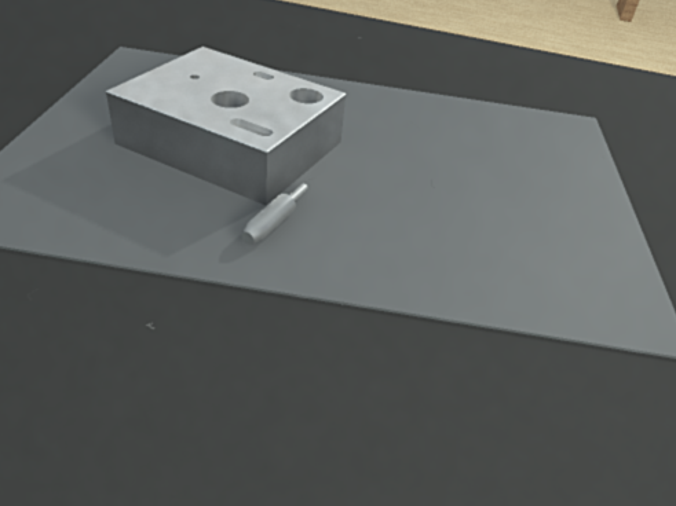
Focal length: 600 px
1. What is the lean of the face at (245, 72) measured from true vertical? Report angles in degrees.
90 degrees
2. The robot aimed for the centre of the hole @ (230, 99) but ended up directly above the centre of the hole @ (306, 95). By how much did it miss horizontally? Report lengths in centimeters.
4 centimetres
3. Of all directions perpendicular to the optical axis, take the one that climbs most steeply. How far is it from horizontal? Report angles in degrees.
50 degrees
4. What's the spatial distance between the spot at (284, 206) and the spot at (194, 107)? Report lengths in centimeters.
7 centimetres
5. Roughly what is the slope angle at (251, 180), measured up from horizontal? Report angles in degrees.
90 degrees
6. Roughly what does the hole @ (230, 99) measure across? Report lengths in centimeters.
2 centimetres
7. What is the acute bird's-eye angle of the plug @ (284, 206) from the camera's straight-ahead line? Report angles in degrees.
24 degrees
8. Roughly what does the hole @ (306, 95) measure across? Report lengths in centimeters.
2 centimetres
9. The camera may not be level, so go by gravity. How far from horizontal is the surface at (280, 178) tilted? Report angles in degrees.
90 degrees
